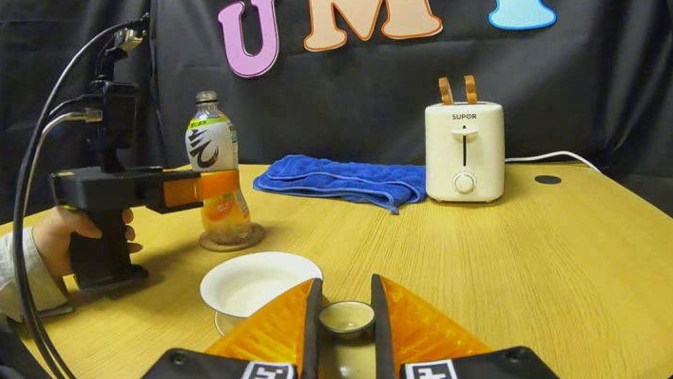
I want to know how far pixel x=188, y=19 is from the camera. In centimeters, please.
95.5 centimeters.
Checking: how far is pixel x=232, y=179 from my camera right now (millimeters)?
336 millimeters.
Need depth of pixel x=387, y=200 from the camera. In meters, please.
0.490 meters.
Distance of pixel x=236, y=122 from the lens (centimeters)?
100.5 centimeters.
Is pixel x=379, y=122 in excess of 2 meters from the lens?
Nope.
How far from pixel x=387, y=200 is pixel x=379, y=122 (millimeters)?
384 millimeters.
